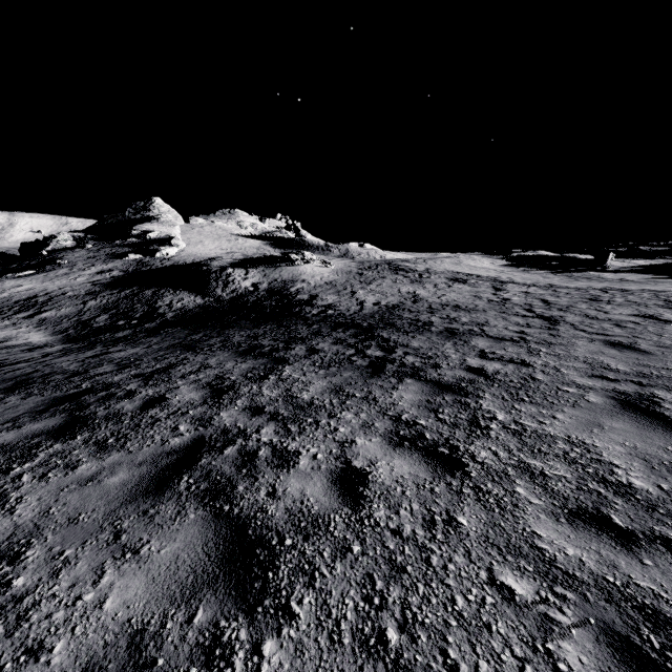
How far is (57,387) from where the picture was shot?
7.11 metres

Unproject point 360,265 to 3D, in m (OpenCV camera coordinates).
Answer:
(2.89, -8.31, 39.38)

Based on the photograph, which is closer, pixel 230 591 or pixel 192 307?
pixel 230 591

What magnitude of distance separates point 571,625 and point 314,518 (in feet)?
5.74

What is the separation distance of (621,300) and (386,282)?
49.8 ft

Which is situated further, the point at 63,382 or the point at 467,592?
the point at 63,382

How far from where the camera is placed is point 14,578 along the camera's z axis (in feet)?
7.70

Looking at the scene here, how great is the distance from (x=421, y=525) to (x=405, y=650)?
0.93 m

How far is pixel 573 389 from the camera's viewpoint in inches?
209

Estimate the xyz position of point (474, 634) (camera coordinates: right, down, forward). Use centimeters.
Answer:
(76, 165, 185)

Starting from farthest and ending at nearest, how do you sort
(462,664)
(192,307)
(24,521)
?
(192,307), (24,521), (462,664)

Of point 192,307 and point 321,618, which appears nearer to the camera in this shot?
point 321,618

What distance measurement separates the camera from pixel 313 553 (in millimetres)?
2428

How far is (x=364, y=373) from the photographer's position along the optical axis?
6.64 m

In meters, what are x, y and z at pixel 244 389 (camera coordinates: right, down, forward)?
(-1.69, 0.97, 6.17)

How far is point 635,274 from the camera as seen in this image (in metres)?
40.6

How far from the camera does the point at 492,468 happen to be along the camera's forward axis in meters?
3.35

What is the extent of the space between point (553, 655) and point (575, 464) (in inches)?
82.8

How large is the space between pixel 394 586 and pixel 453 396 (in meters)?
3.49

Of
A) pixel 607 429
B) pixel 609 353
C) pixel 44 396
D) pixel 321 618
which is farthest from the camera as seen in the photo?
pixel 609 353

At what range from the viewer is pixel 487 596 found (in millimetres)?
2061

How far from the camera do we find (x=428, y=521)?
2.69 meters

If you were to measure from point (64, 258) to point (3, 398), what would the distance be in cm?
5076
